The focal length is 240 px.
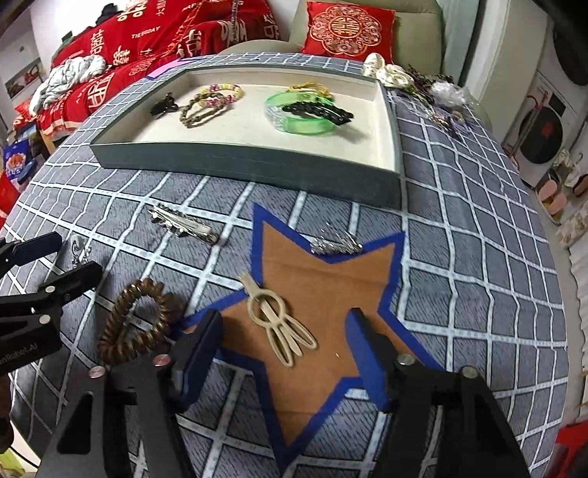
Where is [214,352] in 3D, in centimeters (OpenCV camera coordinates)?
(-3.4, 4.9, 9.0)

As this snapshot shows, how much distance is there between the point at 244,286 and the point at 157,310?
0.056m

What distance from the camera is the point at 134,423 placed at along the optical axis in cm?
7.9

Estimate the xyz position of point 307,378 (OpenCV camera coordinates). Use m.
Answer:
(0.008, 0.070, 0.104)

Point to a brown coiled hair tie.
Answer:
(138, 322)

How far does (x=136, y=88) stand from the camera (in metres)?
0.335

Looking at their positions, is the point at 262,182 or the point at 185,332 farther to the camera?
the point at 262,182

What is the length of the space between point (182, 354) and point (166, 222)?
0.356ft

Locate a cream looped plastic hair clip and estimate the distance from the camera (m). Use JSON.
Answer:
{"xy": [277, 325], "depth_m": 0.117}

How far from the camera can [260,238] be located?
0.148 metres

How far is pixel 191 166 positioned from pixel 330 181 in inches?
4.26

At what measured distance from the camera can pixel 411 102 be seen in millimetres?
296

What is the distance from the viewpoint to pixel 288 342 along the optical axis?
11.3 cm

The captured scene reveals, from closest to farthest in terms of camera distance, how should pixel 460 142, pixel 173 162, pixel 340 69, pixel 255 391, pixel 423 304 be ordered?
1. pixel 255 391
2. pixel 423 304
3. pixel 173 162
4. pixel 460 142
5. pixel 340 69

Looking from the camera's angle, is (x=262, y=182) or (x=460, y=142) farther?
(x=460, y=142)

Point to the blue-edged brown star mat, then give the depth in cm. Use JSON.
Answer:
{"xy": [328, 283], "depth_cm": 13.3}

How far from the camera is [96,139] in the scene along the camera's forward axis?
0.556 ft

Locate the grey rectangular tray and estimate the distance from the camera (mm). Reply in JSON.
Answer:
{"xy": [250, 159], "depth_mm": 155}

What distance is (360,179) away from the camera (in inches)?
5.87

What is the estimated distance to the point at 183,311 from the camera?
0.391 feet

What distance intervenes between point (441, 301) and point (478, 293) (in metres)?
0.039
